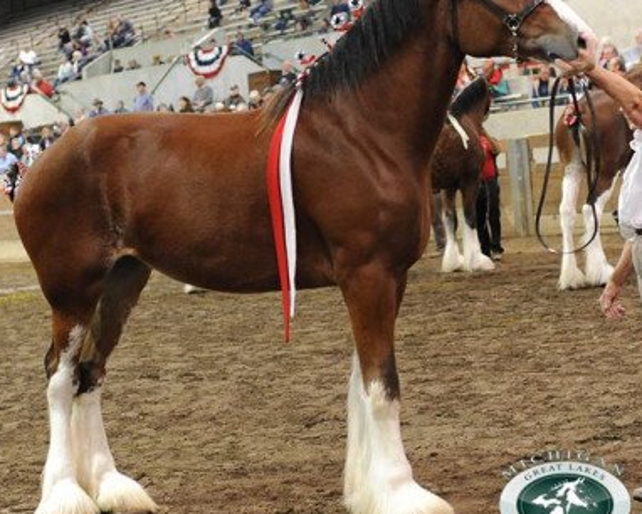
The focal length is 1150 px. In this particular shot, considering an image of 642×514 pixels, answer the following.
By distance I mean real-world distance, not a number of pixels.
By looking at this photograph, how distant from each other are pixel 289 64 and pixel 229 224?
1720 centimetres

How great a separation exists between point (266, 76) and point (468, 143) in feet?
44.7

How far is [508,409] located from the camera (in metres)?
6.29

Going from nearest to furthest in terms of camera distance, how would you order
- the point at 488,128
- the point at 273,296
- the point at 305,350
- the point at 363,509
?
the point at 363,509
the point at 305,350
the point at 273,296
the point at 488,128

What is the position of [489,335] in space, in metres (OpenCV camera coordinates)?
(1.29, 0.60, 8.82)

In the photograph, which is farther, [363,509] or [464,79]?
[464,79]

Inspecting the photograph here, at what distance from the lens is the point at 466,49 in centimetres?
465

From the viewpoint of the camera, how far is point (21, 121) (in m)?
33.7

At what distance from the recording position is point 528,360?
7.64 meters

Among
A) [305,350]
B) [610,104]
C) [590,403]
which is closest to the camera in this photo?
[590,403]

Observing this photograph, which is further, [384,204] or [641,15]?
[641,15]

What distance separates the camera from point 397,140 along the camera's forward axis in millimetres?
4676

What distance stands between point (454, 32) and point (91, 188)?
172 centimetres

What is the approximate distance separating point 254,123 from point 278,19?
84.9 ft

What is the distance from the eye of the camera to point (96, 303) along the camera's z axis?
16.9ft

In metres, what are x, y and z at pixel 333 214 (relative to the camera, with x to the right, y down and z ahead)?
(0.05, -0.17, 4.60)

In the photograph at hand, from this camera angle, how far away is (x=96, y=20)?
43001mm

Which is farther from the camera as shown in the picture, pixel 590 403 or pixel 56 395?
pixel 590 403

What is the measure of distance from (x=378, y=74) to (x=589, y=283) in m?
6.79

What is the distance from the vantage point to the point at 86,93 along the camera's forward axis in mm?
32009

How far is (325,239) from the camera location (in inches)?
185

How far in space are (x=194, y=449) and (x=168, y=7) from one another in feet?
115

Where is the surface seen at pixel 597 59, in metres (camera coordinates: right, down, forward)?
(1.01, -0.72, 4.17)
